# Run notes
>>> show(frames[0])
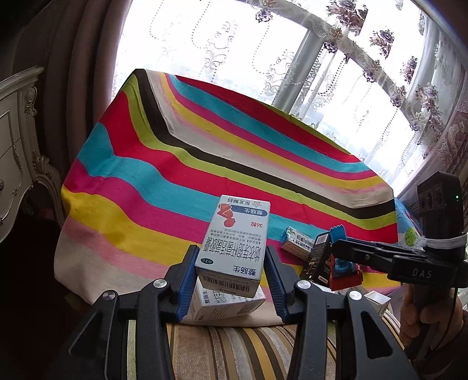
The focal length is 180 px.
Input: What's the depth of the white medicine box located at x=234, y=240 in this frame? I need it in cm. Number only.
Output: 11.1
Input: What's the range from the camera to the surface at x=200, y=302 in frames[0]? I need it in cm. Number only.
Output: 13.8
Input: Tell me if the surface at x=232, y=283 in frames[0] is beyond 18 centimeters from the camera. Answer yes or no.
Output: No.
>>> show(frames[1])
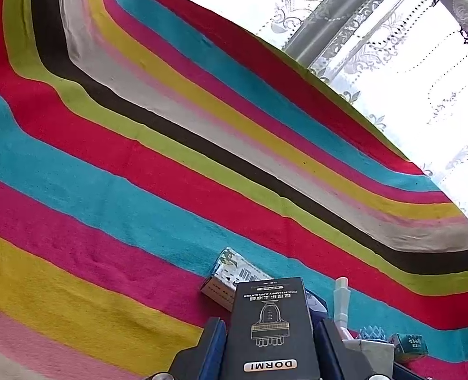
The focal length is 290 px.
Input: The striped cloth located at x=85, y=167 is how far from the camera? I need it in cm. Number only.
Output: 23.3
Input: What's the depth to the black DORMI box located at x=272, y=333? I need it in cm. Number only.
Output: 10.3
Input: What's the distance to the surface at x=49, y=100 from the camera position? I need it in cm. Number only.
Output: 25.8
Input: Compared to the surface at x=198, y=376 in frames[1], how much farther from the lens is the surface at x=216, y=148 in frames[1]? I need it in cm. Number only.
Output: 30.8
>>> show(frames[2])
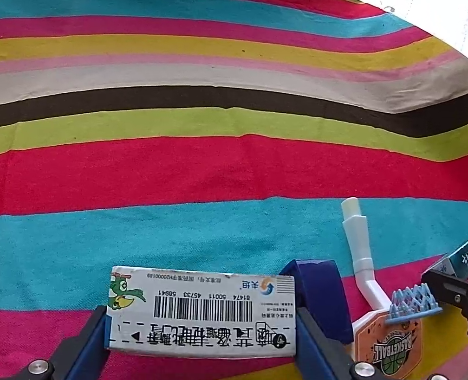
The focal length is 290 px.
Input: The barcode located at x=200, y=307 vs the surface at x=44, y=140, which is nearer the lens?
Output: barcode located at x=200, y=307
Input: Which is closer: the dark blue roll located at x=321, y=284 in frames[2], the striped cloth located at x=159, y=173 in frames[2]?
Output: dark blue roll
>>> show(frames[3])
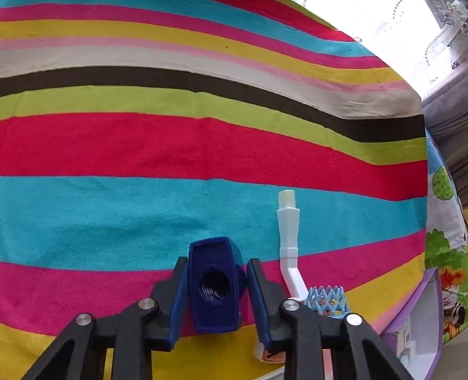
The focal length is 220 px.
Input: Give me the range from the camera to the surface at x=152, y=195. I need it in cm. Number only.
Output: 13.7
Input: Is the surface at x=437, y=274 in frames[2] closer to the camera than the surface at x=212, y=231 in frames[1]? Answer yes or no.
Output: Yes.
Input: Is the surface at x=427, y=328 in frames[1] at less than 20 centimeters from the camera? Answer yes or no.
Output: No.
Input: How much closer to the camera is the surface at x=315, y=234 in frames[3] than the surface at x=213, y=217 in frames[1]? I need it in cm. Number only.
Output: 9.3
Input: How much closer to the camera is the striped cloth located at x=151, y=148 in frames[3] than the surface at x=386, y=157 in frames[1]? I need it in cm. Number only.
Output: 48.4
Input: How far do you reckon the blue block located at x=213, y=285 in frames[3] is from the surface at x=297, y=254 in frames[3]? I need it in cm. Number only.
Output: 7.1
